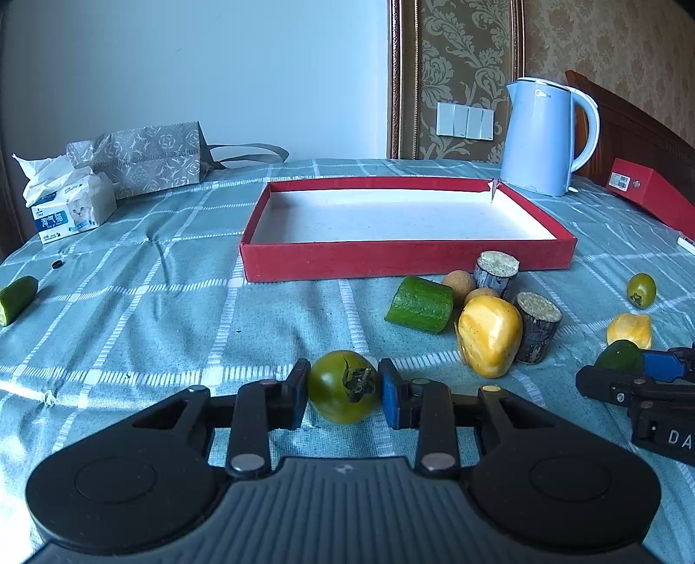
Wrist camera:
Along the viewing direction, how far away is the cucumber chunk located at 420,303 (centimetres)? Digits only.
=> 19.3
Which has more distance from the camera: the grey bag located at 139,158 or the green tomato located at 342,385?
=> grey bag
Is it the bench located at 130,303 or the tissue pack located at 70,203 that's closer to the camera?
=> bench
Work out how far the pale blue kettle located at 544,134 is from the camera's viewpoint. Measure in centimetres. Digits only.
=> 47.9
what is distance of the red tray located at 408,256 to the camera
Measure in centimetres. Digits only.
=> 24.7
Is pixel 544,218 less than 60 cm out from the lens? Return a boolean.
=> true
